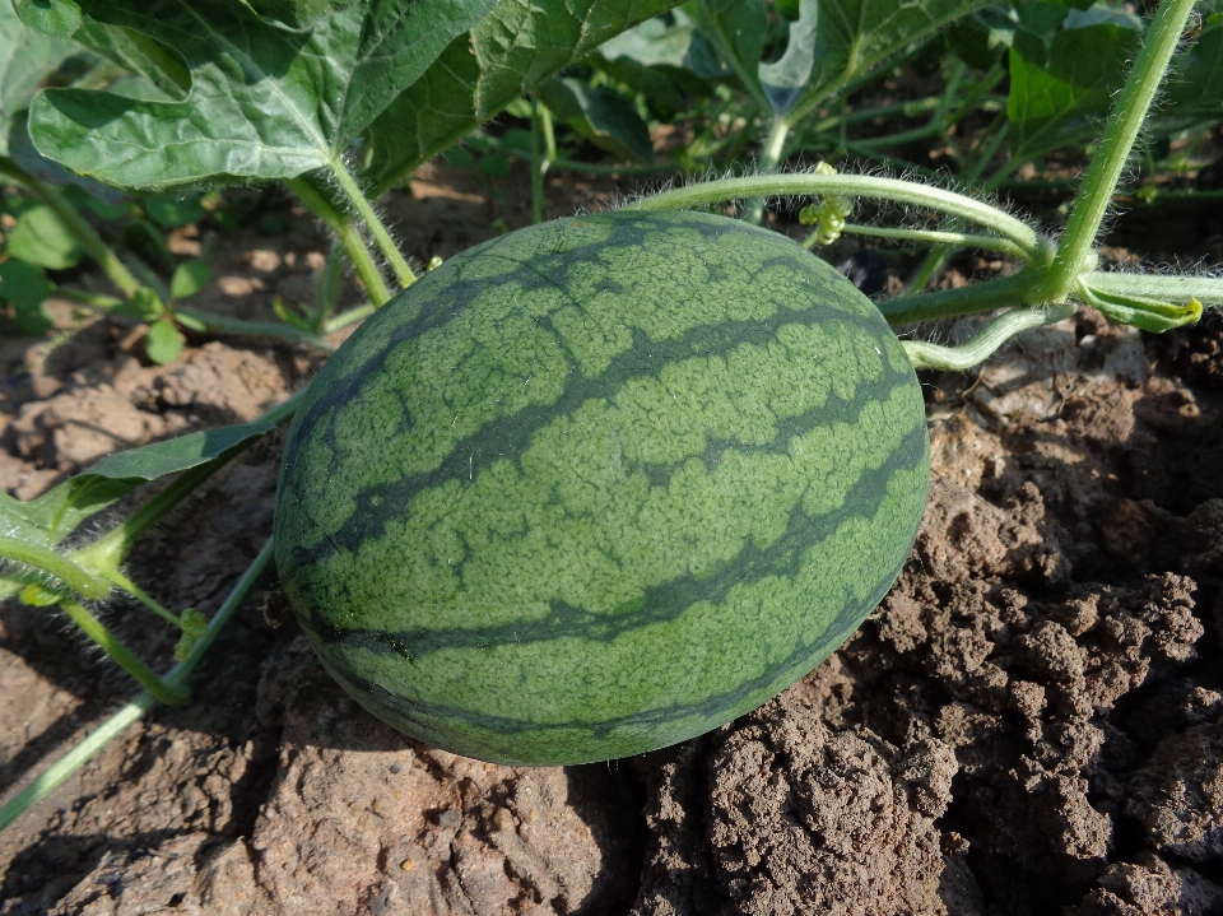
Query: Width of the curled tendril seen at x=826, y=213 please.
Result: approx. 0.012m
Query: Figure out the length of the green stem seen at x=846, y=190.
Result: approx. 0.095m
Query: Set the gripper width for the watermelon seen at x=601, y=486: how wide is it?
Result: approx. 0.124m
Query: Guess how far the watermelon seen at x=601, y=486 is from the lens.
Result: approx. 0.198m
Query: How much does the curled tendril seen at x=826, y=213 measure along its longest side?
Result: approx. 0.019m
